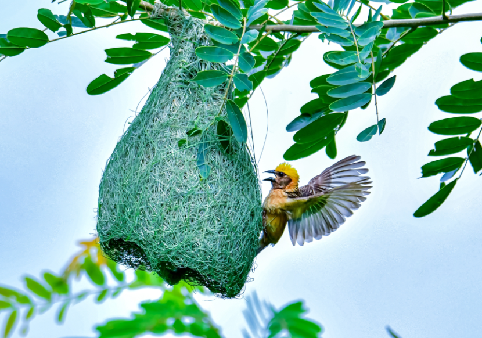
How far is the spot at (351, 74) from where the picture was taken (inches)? 27.3
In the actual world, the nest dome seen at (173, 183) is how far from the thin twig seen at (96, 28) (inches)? 6.8
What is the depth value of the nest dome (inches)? 27.6
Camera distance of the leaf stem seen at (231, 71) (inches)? 26.9
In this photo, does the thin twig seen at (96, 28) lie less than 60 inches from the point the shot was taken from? yep
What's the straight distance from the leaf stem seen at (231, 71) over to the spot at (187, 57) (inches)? 3.2
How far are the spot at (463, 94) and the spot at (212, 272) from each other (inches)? 12.0
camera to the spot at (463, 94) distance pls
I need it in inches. 29.3
